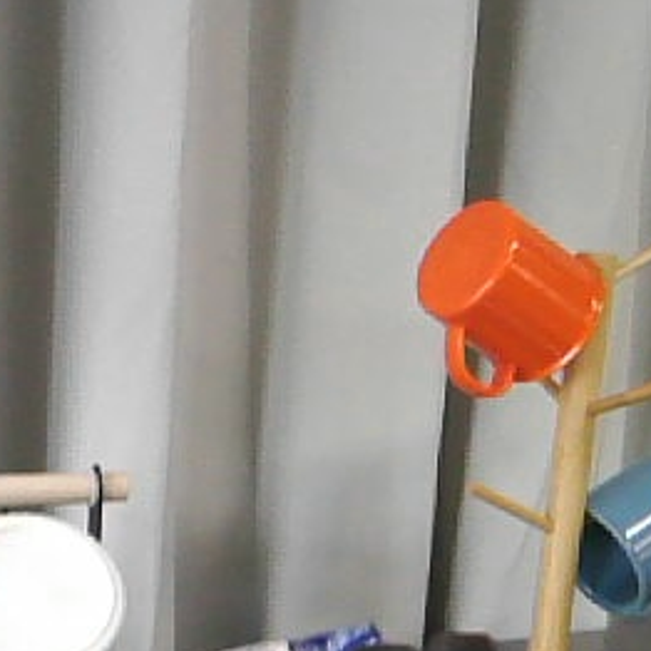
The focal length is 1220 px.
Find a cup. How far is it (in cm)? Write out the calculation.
Location: (508, 291)
Endpoints: (422, 256), (572, 354)
Size in pixels = √((572 − 422)² + (354 − 256)²) = 179 px
Actual size ≈ 8.8 cm
Distance = focal length × actual size / size in pixels = 1220 × 8.8 / 179 = 60.0 cm
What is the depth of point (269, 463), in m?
0.742
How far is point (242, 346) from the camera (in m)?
0.730
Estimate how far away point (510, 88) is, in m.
0.757
